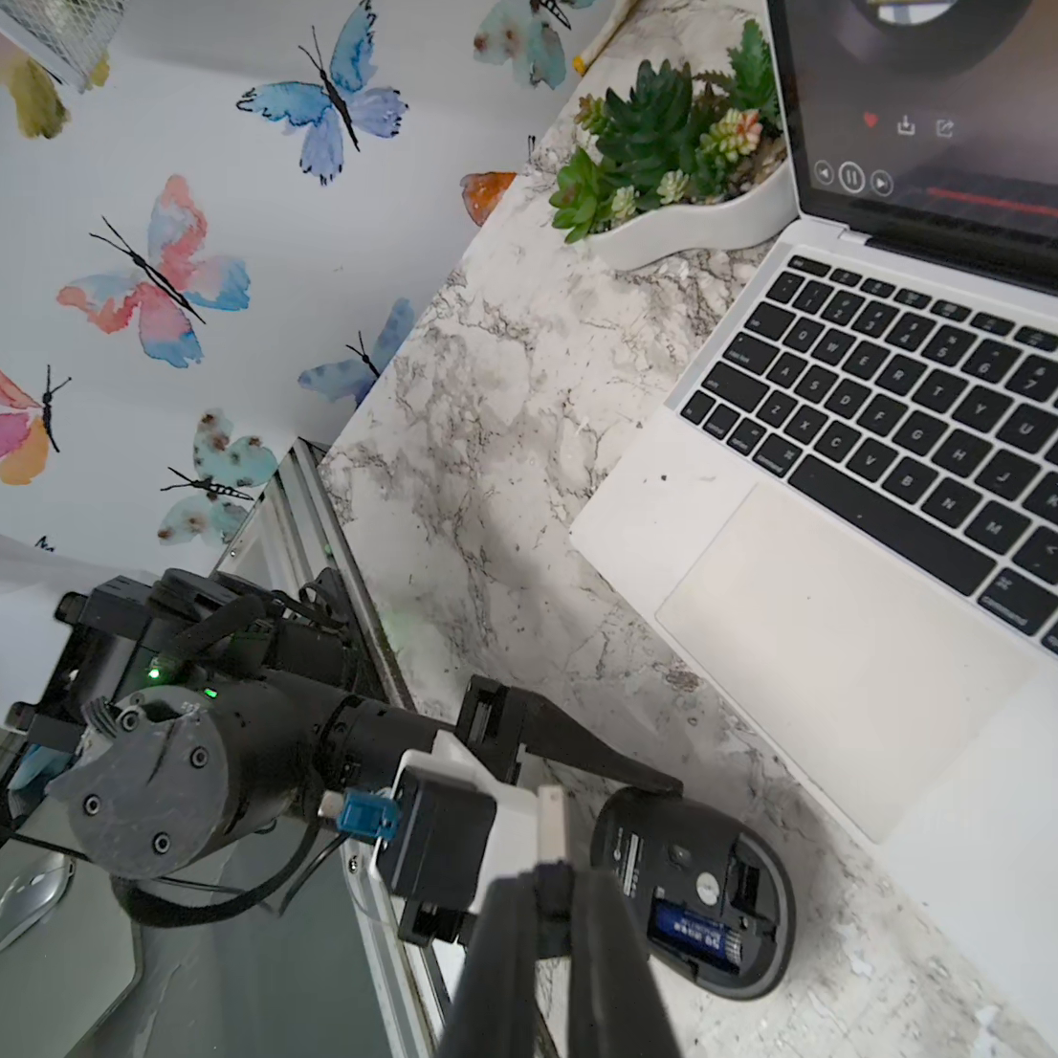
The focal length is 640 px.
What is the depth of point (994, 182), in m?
0.263
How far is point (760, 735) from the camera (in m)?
0.279
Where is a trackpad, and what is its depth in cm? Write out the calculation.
Location: (853, 658)
Endpoints: (761, 727), (907, 566)
Size in the image = √((907 - 761)² + (727 - 566)²) = 217 px
Real size ≈ 8.6 cm
Distance = focal length × real size / size in the image = 640 × 8.6 / 217 = 25.4 cm
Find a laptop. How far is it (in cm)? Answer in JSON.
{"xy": [1025, 502], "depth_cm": 24.4}
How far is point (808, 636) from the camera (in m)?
0.279
